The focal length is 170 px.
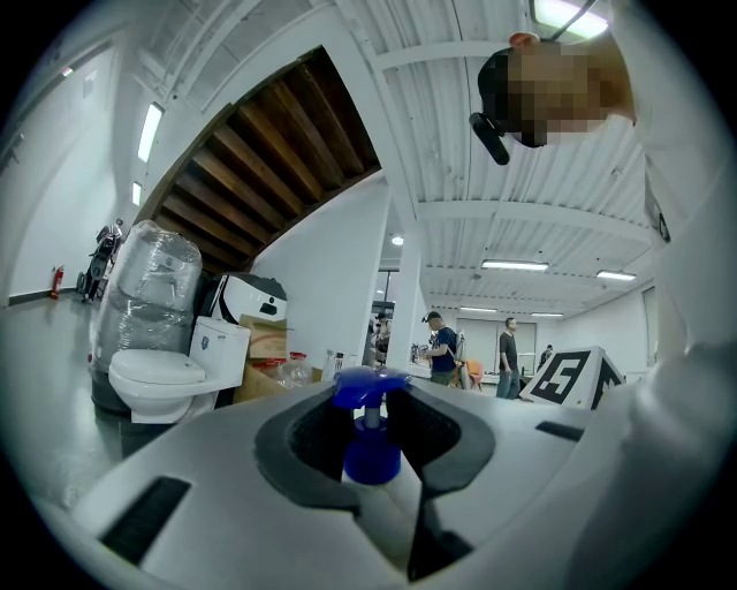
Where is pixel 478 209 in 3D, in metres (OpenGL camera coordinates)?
(1.334, 1.048, -1.788)

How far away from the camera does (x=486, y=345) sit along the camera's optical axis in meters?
4.18

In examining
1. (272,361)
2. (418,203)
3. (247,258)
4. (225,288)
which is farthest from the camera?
(418,203)

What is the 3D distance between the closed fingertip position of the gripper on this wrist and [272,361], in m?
1.12

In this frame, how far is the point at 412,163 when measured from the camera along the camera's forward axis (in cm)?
156.3

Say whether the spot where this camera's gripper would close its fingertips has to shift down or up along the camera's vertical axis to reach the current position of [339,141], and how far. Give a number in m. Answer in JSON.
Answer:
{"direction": "up", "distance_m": 1.433}

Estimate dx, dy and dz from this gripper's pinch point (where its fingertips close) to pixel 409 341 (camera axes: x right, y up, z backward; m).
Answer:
(0.452, -0.477, -1.799)

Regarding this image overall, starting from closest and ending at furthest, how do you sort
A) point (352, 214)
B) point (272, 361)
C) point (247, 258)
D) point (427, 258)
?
point (272, 361) → point (352, 214) → point (247, 258) → point (427, 258)

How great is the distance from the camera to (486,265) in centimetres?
249.9

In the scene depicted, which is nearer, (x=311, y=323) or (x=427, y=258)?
(x=311, y=323)

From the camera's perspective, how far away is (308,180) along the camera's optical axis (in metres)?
1.46

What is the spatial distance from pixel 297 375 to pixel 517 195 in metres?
2.90

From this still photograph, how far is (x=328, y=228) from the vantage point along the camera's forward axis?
5.575 feet

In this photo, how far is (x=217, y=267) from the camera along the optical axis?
1.81 m

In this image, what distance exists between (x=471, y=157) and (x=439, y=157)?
12.94 inches

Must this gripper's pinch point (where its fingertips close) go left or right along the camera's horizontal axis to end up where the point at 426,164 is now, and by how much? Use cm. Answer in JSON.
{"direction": "right", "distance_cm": 60.4}

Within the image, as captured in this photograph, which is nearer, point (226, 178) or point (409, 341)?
point (226, 178)

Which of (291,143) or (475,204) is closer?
(291,143)

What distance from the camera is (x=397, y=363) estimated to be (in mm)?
1869

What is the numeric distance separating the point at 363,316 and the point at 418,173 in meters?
1.68

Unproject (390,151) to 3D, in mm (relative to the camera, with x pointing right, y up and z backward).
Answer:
(193, 1253, -1258)

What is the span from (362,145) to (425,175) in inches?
30.27

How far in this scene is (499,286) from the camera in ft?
11.98

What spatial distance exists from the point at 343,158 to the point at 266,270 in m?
1.47

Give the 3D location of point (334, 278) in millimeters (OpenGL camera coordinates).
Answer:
(-294, 144, -1471)

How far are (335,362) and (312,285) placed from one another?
1.14 m

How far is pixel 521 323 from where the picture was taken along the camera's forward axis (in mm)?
4134
